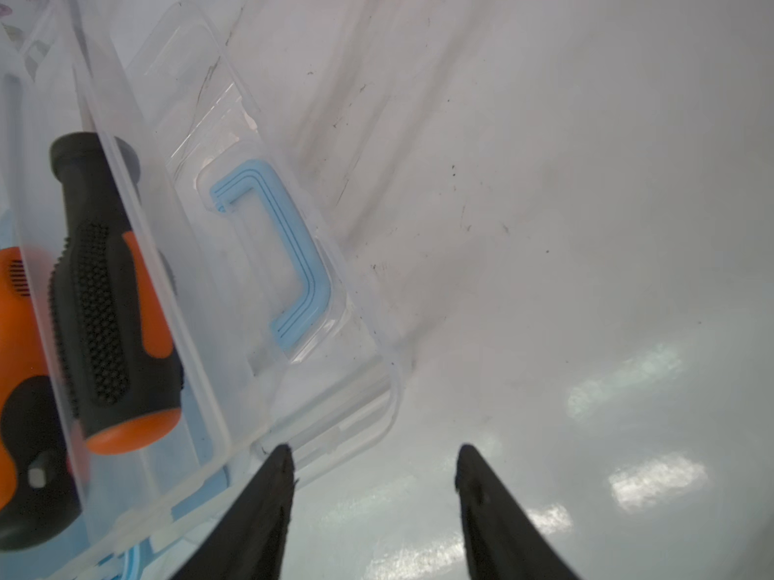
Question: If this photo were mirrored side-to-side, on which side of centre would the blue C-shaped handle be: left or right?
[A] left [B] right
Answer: [B] right

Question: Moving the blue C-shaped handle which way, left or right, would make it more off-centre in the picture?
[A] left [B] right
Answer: [A] left

